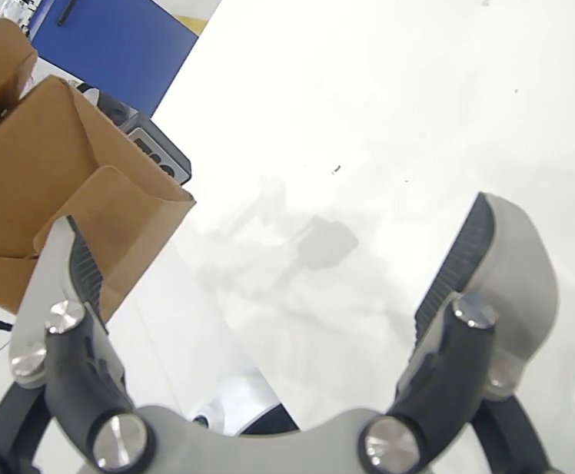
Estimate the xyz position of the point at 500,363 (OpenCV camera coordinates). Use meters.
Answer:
(0.045, 0.026, 0.085)

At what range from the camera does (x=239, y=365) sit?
4.260ft

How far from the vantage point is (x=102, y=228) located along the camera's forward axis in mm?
157

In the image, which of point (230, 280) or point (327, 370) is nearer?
point (327, 370)

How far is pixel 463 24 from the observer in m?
0.34

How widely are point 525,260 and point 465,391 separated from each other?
1.33 inches

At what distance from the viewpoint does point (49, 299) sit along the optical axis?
0.276ft

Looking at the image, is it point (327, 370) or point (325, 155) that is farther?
point (325, 155)

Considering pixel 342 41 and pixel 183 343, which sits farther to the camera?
pixel 183 343

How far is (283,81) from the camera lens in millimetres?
480

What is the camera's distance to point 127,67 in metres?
1.33

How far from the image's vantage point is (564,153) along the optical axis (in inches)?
10.70

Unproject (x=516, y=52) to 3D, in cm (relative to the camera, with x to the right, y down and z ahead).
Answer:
(19.3, -15.4, 30.9)

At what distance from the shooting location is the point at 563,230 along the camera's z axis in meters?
0.26

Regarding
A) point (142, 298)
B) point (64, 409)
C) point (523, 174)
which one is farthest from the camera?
point (142, 298)

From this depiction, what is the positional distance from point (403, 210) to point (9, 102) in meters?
0.29

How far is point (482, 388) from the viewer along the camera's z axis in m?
0.07

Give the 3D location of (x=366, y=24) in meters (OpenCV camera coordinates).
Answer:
(0.097, -0.250, 0.420)

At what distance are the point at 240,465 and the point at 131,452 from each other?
1.6cm

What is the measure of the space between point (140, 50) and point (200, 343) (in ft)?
3.83

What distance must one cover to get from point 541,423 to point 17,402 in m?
0.28

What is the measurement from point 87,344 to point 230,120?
494 millimetres

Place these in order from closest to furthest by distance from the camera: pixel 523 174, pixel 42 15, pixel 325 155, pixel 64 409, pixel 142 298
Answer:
pixel 64 409, pixel 523 174, pixel 325 155, pixel 42 15, pixel 142 298
